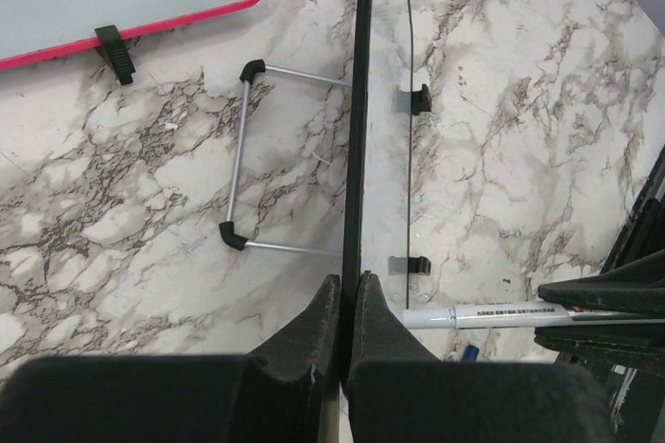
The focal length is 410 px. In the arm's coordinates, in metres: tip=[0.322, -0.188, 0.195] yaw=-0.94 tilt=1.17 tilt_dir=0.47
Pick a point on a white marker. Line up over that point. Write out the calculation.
White marker: at (536, 314)
Spot straight below the gripper: (274, 316)
Gap right in the picture ≈ 0.072 m
Gap up in the picture ≈ -0.010 m
Picture right, in the arm's axes = (cos(yaw), sin(yaw)) = (cos(-0.94), sin(-0.94)) = (0.590, -0.808)
Picture up, in the arm's axes = (-sin(yaw), cos(yaw)) = (0.808, 0.590)
Move = gap right × picture right + gap up × picture up = 0.072 × (0.590, -0.808) + (-0.010) × (0.808, 0.590) = (0.034, -0.064) m
Target = tip + move = (0.322, -0.188) + (0.034, -0.064) = (0.356, -0.252) m
Length of the move = √(0.034² + (-0.064)²) = 0.072 m
Lined up before the move (within 0.02 m)? 0.072 ≥ 0.02, so no
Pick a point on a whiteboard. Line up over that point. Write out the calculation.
Whiteboard: at (24, 32)
Spot straight below the gripper: (274, 316)
Gap right in the picture ≈ -0.171 m
Gap up in the picture ≈ 0.164 m
Picture right, in the arm's axes = (cos(yaw), sin(yaw)) = (cos(-0.94), sin(-0.94)) = (0.590, -0.808)
Picture up, in the arm's axes = (-sin(yaw), cos(yaw)) = (0.808, 0.590)
Move = gap right × picture right + gap up × picture up = -0.171 × (0.590, -0.808) + 0.164 × (0.808, 0.590) = (0.032, 0.235) m
Target = tip + move = (0.322, -0.188) + (0.032, 0.235) = (0.354, 0.047) m
Length of the move = √(0.032² + 0.235²) = 0.237 m
Lined up before the move (within 0.02 m)? 0.237 ≥ 0.02, so no
